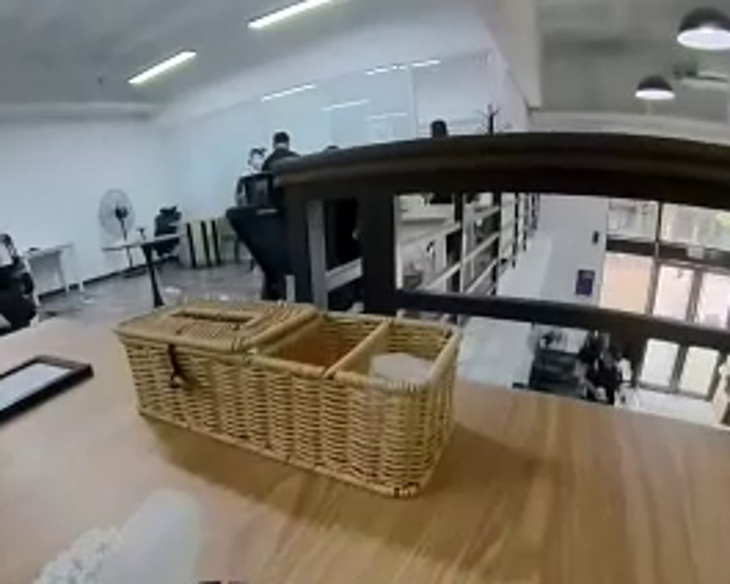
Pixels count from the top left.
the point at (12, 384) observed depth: 16.9 inches
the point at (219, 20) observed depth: 217.9 inches
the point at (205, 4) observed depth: 198.3 inches
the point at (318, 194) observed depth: 28.6 inches
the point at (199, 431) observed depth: 13.8 inches
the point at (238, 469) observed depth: 11.9 inches
